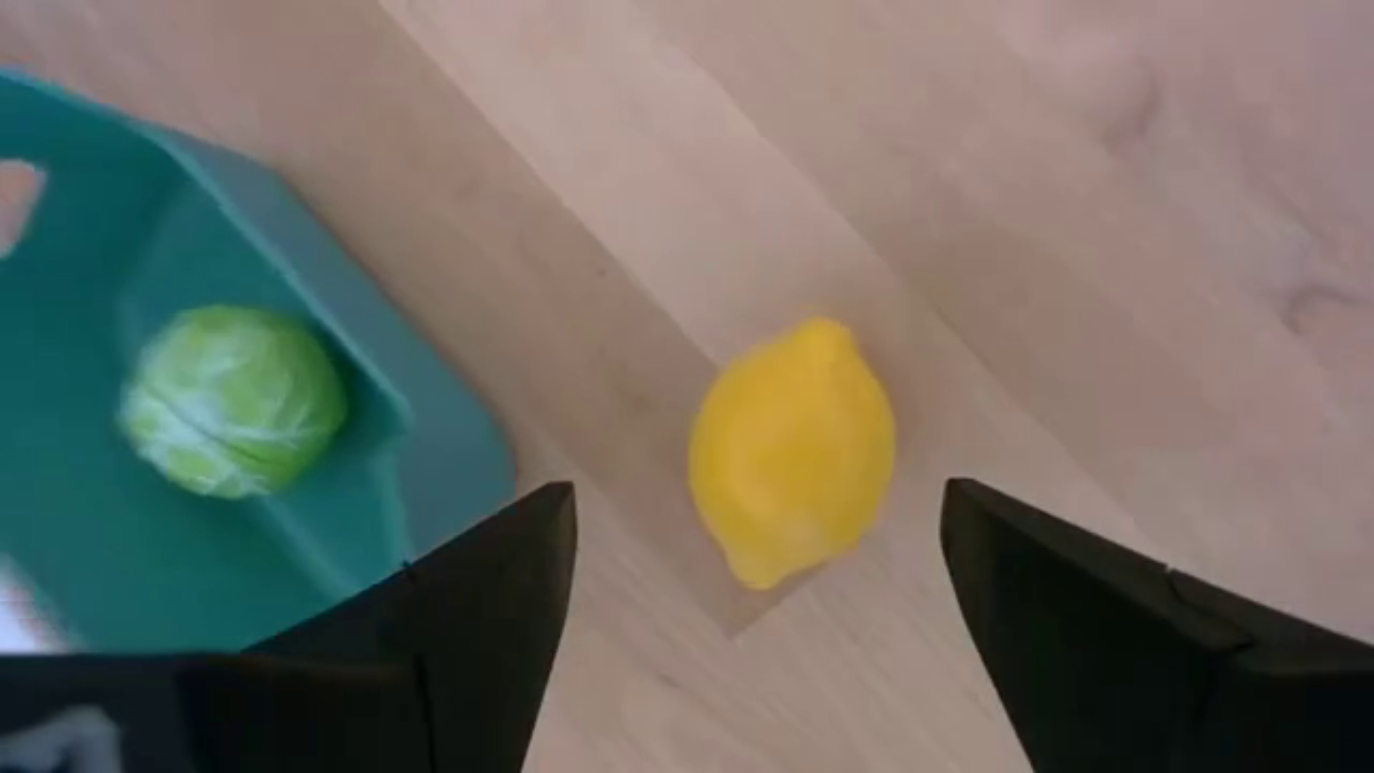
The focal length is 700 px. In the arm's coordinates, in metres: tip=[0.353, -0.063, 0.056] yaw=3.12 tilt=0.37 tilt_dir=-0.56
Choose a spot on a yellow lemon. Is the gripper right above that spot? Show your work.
Yellow lemon: pixel (795, 432)
Spot straight below the gripper: (790, 461)
Offset right in the image ≈ 0.001 m
Offset up in the image ≈ 0.005 m
Image right, in the arm's axes = (cos(yaw), sin(yaw)) = (cos(3.12), sin(3.12)) = (-1.000, 0.022)
Image up, in the arm's axes = (-sin(yaw), cos(yaw)) = (-0.022, -1.000)
Move = offset right × image right + offset up × image up = 0.001 × (-1.000, 0.022) + 0.005 × (-0.022, -1.000) = (-0.001, -0.005) m
New position = tip + move = (0.353, -0.063) + (-0.001, -0.005) = (0.352, -0.068) m
Length of the move = √((-0.001)² + (-0.005)²) = 0.005 m
Lined up (within 0.02 m)? 0.005 < 0.02, so yes
